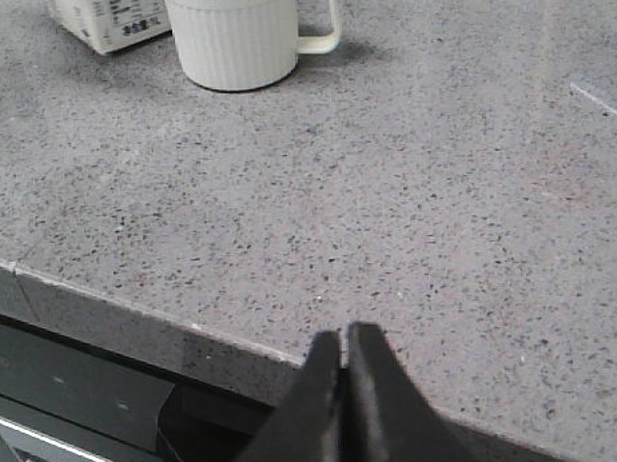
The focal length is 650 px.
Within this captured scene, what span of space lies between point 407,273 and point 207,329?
8.7 centimetres

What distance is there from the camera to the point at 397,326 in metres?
0.26

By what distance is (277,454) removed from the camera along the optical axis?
0.08 metres

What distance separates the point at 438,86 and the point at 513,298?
166mm

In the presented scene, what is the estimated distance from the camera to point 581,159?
0.33 metres

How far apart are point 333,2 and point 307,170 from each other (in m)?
0.12

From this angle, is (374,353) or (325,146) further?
(325,146)

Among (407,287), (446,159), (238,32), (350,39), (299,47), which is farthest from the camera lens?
(350,39)

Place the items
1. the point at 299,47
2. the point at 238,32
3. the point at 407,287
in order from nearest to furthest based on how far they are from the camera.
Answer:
the point at 407,287
the point at 238,32
the point at 299,47

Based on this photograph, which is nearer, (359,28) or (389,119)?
(389,119)

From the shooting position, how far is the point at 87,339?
311 millimetres

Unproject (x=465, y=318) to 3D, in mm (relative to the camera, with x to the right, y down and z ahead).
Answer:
(63, 35, 261)

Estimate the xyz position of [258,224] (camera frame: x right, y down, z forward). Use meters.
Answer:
(-0.023, -0.003, 0.310)

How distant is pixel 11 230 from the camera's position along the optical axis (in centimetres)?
32.4

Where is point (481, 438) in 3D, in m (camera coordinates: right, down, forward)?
(0.060, 0.072, 0.229)

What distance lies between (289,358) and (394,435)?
0.18m

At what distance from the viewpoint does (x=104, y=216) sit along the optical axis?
324mm

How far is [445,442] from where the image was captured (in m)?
0.08

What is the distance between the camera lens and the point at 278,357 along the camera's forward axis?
25.6cm

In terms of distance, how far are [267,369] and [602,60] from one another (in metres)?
0.28

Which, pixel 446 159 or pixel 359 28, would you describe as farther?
pixel 359 28

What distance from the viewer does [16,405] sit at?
0.46 meters

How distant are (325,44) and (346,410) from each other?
1.116 feet
